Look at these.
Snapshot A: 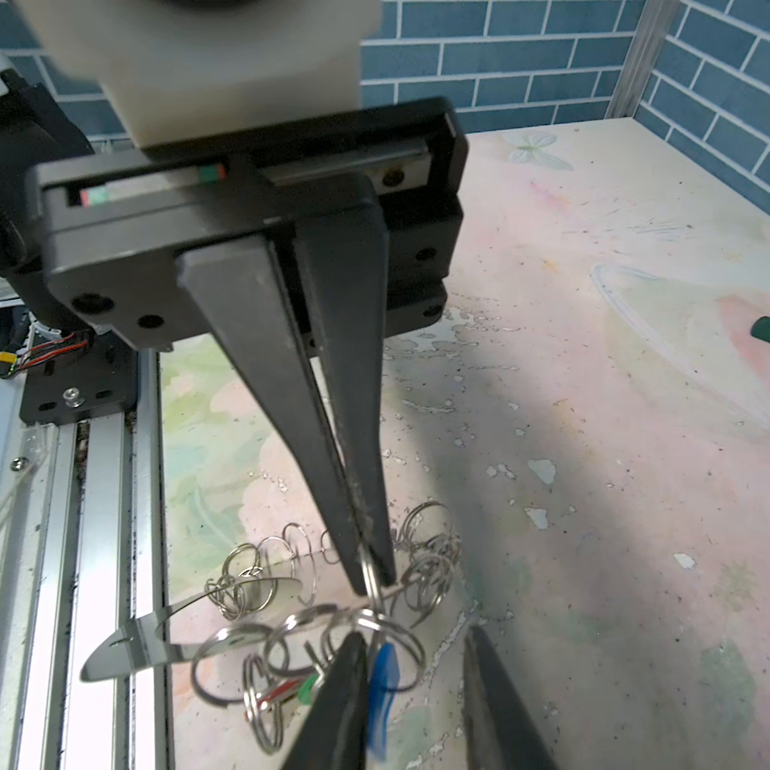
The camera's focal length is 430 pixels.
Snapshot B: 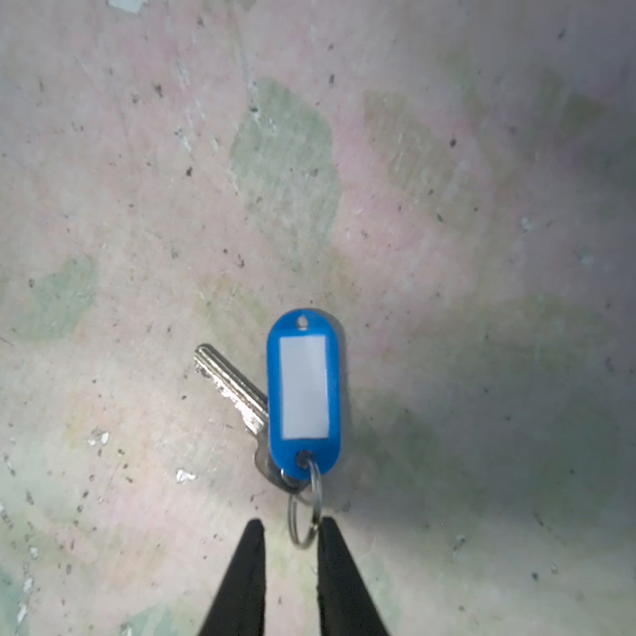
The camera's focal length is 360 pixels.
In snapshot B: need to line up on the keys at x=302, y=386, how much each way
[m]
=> Right by 0.006 metres and up by 0.026 metres
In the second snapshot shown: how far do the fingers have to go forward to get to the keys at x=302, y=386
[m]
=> About 0.028 metres
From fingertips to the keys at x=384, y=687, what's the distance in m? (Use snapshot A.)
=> About 0.012 metres
